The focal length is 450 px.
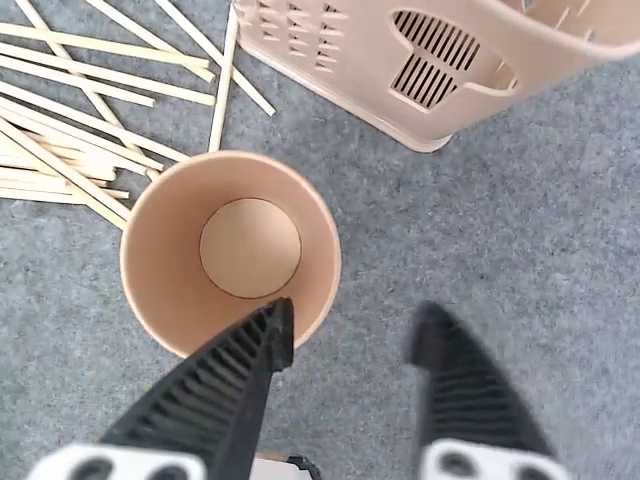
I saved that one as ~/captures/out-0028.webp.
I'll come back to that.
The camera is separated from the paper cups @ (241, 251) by 25.6cm.
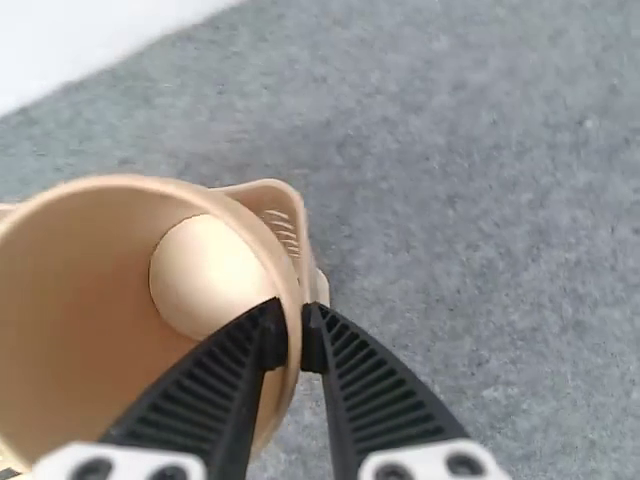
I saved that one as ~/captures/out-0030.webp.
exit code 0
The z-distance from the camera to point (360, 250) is 33.7cm.
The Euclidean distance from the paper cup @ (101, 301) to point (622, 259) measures 32.8cm.
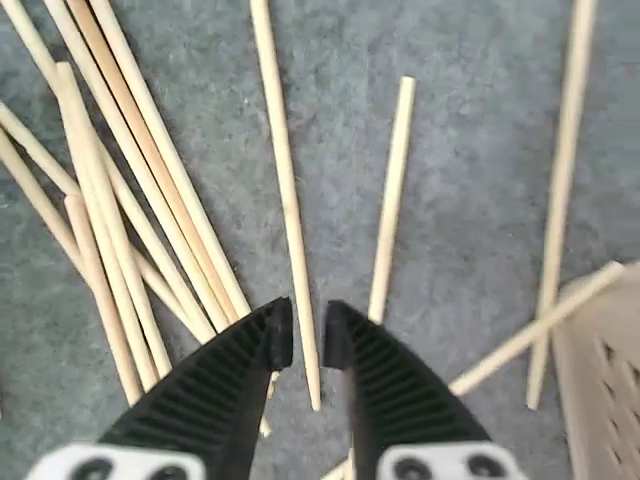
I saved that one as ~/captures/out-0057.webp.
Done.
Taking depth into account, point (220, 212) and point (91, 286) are 5.9cm apart.
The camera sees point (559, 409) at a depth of 21.2cm.
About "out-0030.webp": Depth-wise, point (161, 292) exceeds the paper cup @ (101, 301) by 2.7cm.
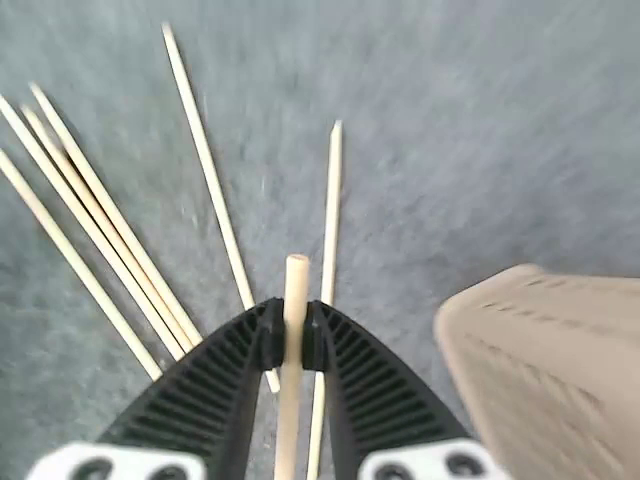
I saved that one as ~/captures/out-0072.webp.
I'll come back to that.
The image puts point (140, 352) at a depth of 23.6cm.
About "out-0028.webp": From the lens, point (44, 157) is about 24.9cm away.
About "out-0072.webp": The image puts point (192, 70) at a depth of 23.7cm.
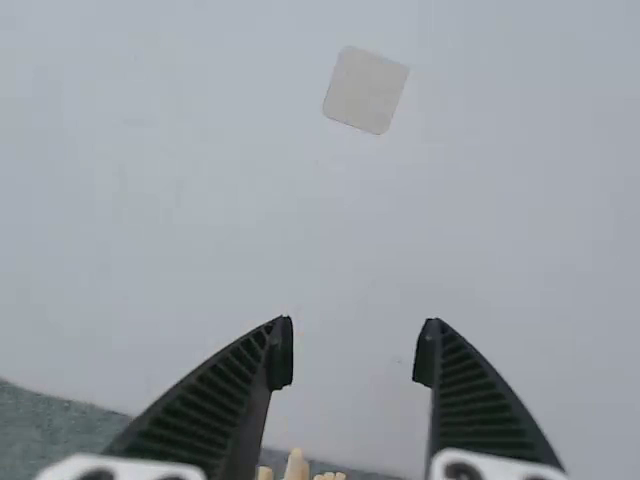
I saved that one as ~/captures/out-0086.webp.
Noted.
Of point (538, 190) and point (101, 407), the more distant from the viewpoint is point (101, 407).
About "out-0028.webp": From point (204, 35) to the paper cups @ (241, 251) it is 12.6cm.
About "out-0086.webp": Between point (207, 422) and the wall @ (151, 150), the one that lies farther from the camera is the wall @ (151, 150).
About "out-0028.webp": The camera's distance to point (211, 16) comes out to 26.2cm.
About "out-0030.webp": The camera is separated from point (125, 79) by 39.5cm.
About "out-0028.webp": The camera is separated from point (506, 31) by 12.5cm.
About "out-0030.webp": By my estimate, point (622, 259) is 31.9cm from the camera.
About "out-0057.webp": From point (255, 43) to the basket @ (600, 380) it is 18.1cm.
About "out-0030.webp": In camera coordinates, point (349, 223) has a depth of 34.4cm.
